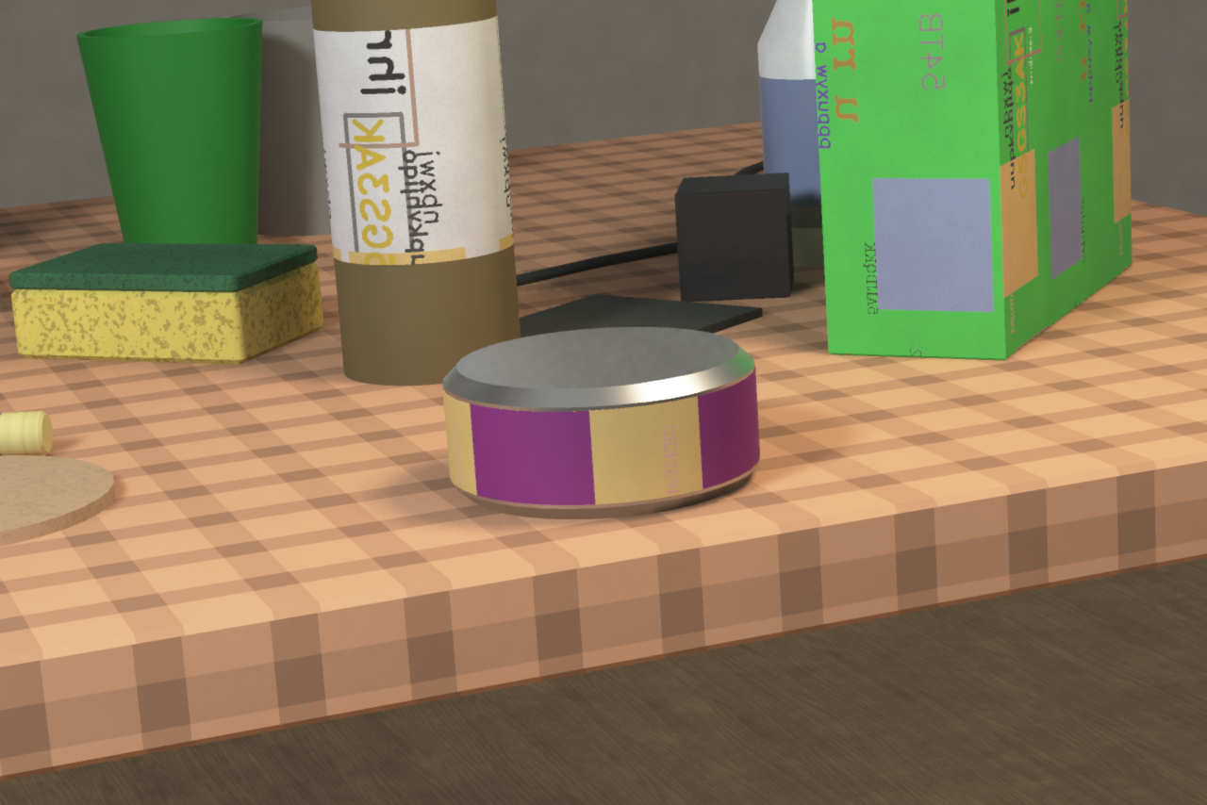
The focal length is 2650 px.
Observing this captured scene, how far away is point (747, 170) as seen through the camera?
4.133 feet

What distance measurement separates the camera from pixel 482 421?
0.693 metres

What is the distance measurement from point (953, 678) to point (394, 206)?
1977mm

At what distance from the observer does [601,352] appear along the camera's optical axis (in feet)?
2.377

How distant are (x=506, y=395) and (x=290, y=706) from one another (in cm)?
10.5

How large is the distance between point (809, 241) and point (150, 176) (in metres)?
0.277

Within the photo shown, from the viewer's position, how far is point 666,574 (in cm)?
66.3

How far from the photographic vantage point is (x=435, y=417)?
81.6 centimetres

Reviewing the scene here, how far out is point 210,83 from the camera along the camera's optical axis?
42.65 inches

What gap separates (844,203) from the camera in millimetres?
850

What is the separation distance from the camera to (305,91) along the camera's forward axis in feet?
3.810

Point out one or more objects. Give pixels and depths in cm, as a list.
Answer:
- cube [735,238]: 96.1 cm
- sponge [167,303]: 91.5 cm

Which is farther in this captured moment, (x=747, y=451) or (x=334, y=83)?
(x=334, y=83)

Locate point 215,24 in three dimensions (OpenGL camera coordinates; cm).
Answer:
(-16.7, 16.3, -114.0)

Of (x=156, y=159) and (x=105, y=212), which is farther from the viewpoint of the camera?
(x=105, y=212)

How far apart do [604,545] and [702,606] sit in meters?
0.029

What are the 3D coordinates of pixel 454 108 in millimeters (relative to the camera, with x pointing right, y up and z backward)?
(-47, 94, -845)

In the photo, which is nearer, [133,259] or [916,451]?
[916,451]
